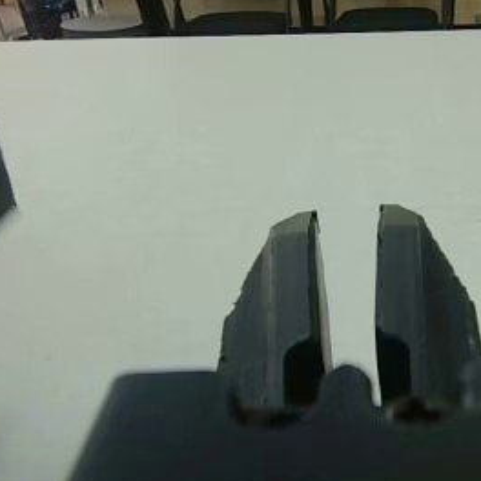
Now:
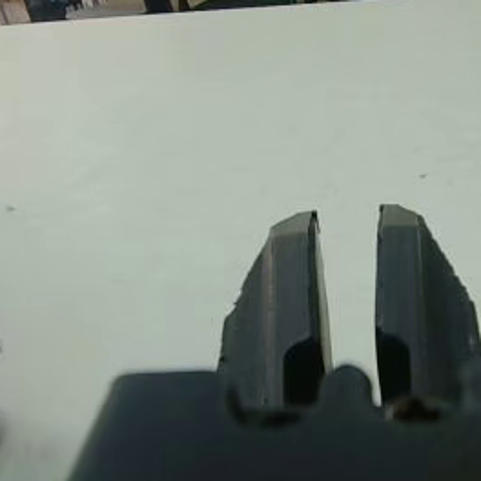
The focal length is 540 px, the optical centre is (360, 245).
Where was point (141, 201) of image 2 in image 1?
[120, 242]
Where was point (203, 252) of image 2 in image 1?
[177, 300]
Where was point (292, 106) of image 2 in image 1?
[276, 145]
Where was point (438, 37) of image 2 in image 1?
[423, 77]
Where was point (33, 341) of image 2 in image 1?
[3, 391]
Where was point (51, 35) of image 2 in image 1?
[42, 55]
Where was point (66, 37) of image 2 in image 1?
[57, 58]
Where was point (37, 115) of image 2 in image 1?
[22, 142]
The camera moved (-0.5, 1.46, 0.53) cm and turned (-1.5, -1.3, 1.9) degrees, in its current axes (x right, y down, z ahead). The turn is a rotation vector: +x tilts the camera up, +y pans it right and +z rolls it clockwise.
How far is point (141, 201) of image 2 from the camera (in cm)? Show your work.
Match in image 1: (120, 242)
Lens distortion: small
Corrected for the turn = (120, 242) rotated by (1.5, 1.3, -1.9) degrees = (134, 236)
Disparity in y = 236 − 201 = 35 px
Pixels from centre = 236 − 245 = -9 px
Depth = (focal length × move down − pixels from centre × move ahead) ÷ disparity = (540 × 1.46 − (-9) × 0.53) ÷ 35 = (788.4 − (-4.77)) ÷ 35 = 793.17 ÷ 35 = 22.7 cm
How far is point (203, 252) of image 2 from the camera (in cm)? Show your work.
Match in image 1: (177, 300)
Lens distortion: small
Corrected for the turn = (177, 300) rotated by (1.5, 1.3, -1.9) degrees = (193, 291)
Disparity in y = 291 − 252 = 39 px
Pixels from centre = 291 − 245 = 46 px
Depth = (focal length × move down − pixels from centre × move ahead) ÷ disparity = (540 × 1.46 − 46 × 0.53) ÷ 39 = (788.4 − 24.38) ÷ 39 = 764.02 ÷ 39 = 19.6 cm
